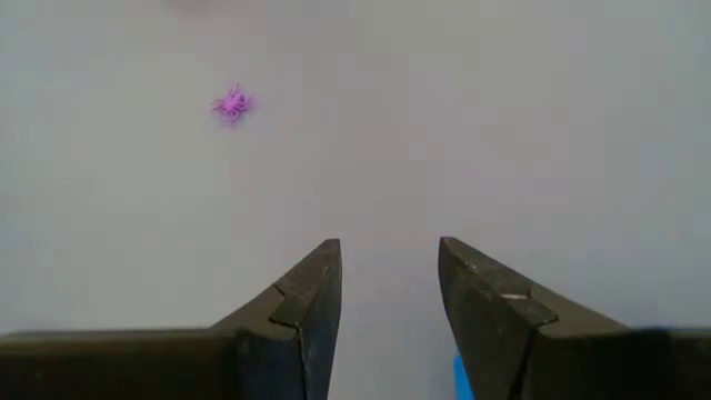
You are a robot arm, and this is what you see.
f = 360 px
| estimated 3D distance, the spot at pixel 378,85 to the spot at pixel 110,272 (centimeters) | 22 |
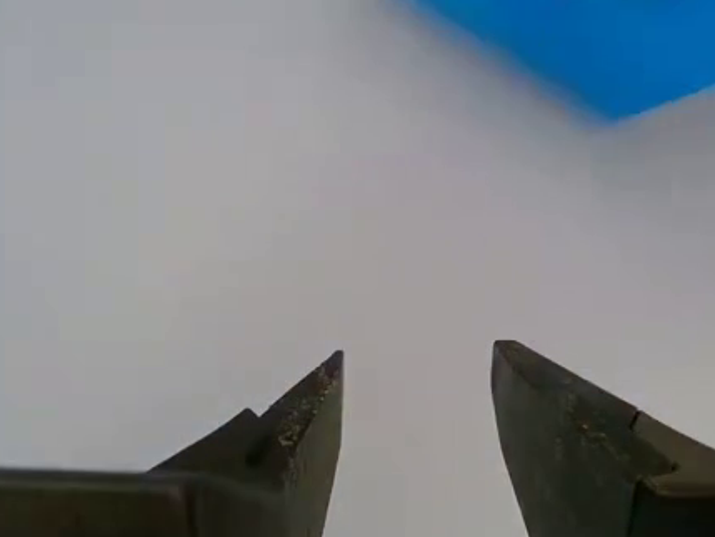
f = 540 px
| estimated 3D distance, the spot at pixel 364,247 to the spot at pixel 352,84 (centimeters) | 8 |
